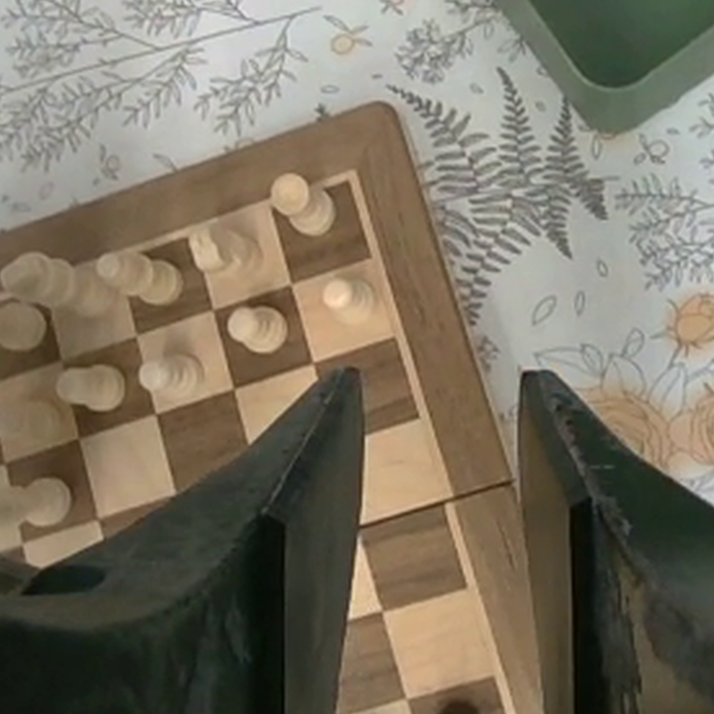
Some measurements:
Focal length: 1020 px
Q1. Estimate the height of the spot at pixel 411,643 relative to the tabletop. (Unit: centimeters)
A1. 2.6 centimeters

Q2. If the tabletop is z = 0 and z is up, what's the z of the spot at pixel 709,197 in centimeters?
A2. 0.0 centimeters

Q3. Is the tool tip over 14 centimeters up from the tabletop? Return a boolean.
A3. True

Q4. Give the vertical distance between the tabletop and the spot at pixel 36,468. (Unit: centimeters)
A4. 2.6 centimeters

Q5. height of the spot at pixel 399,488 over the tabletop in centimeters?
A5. 2.6 centimeters

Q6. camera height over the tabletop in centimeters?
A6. 37.5 centimeters

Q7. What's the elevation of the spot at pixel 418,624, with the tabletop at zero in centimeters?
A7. 2.6 centimeters

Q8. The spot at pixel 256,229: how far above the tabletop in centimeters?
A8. 2.5 centimeters

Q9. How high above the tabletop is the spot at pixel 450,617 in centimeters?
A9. 2.6 centimeters

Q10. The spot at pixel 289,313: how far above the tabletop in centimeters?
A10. 2.5 centimeters

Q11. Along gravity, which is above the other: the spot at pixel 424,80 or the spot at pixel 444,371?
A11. The spot at pixel 444,371

